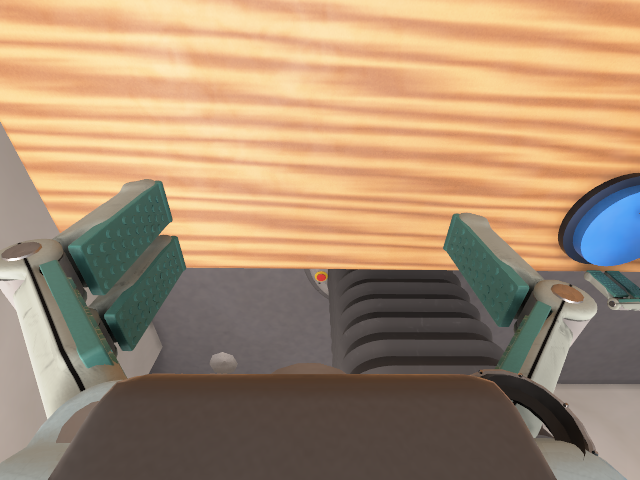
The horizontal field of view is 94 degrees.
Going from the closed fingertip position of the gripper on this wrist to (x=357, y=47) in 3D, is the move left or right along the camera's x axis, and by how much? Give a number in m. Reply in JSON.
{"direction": "right", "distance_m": 0.039}

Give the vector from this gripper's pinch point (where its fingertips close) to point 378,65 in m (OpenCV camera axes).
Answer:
(0.061, -0.166, 0.159)

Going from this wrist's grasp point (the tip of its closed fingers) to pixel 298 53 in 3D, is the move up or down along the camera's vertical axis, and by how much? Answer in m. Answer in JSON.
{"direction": "up", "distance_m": 0.174}

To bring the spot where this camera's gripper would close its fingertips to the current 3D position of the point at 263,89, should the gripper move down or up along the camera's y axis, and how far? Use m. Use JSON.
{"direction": "up", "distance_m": 0.148}

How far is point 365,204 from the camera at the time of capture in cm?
37.4

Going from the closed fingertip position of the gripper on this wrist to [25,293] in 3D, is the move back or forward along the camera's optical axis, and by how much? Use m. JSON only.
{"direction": "back", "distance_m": 0.064}

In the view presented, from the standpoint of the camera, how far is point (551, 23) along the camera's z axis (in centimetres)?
27.5

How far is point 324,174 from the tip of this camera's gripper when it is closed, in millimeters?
231

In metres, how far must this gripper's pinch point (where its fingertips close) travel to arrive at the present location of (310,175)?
0.23

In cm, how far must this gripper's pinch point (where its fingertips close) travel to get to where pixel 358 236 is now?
27.3

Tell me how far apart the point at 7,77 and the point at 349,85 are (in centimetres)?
33.9

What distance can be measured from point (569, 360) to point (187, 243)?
2.26 metres

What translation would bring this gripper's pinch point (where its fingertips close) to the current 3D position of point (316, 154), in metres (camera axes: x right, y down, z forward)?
(-0.001, -0.093, 0.207)

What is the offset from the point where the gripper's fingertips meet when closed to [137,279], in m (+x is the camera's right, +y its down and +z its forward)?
(-0.063, 0.019, -0.025)

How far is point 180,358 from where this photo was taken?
172.2 cm

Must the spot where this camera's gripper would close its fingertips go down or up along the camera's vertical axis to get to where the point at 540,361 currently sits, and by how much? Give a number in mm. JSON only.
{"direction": "down", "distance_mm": 33}

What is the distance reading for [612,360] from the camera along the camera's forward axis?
69.71 inches

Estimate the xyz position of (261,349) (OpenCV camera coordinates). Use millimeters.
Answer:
(-331, 620, 1684)

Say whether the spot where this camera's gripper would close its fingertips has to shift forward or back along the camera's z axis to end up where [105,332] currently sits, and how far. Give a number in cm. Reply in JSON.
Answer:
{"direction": "back", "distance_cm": 3.7}

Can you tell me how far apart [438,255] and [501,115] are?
0.19 metres
